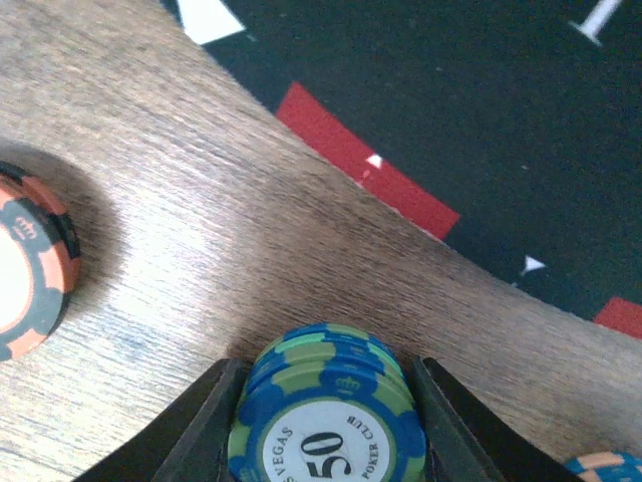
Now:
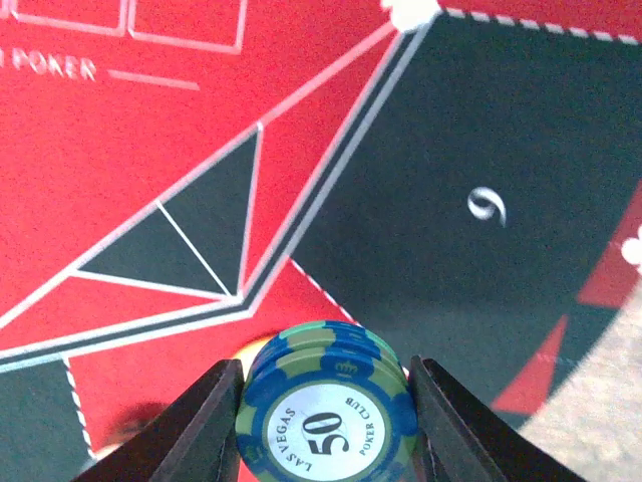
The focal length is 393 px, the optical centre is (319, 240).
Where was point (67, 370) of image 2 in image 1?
out of view
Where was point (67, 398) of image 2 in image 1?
out of view
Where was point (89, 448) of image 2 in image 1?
out of view
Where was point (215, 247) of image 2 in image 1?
out of view
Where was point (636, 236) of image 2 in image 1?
out of view
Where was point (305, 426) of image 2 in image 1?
moved
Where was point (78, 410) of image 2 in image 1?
out of view
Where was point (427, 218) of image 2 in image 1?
out of view
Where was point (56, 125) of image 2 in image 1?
out of view
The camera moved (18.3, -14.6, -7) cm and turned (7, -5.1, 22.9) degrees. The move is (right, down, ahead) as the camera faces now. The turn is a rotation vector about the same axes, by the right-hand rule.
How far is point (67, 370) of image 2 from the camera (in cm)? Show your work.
Match in image 1: out of view, so can't triangulate
Estimated depth: about 13.8 cm
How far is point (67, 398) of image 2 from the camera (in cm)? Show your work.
Match in image 1: out of view, so can't triangulate
Estimated depth: about 14.0 cm
